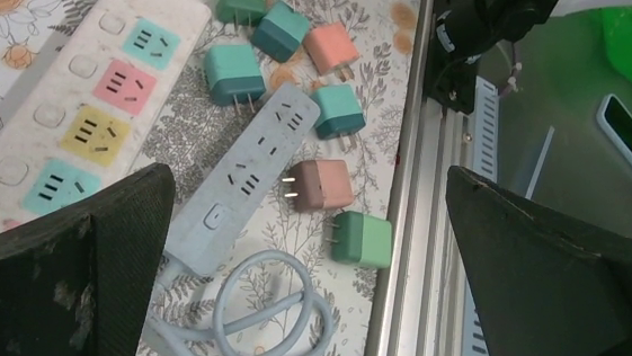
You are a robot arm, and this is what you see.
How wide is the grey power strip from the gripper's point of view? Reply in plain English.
Something like 4 cm.
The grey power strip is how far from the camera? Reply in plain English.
31 cm or so.
